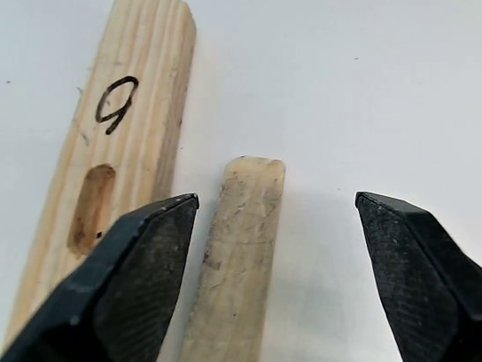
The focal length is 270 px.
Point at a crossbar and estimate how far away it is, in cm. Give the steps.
Location: (240, 267)
Edges: (200, 273), (268, 285)
Size in the image = sqrt((268 - 200)**2 + (285 - 273)**2) = 69 px
True size ~ 2.6 cm
Distance = focal length * true size / size in the image = 270 * 2.6 / 69 = 10.2 cm
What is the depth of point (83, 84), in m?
0.15
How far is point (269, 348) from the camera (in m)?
0.10
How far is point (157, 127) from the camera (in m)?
0.12
